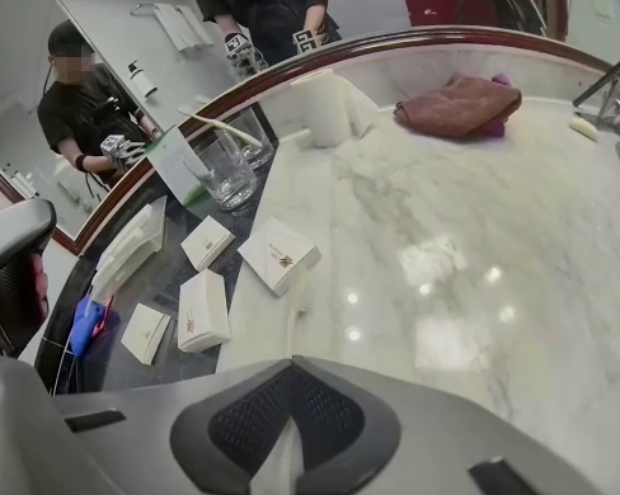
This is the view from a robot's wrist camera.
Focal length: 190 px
Depth estimate for the point at (x=289, y=347), please. 4.9in
Work out whether the point at (x=397, y=373) or the point at (x=303, y=199) is the more distant one. the point at (x=303, y=199)
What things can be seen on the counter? There are small white boxes, drinking glasses, a white roll, a brown cloth, a card and a blue and red item on the counter.
From the point at (x=289, y=347), how far is the point at (x=322, y=188)? 6.9in
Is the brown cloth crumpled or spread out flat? Crumpled
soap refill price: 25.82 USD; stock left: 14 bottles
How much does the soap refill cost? 25.82 USD
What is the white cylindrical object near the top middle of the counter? A roll of paper towel or tissue
Give me the range from the camera to the point at (x=195, y=160). 8.4in
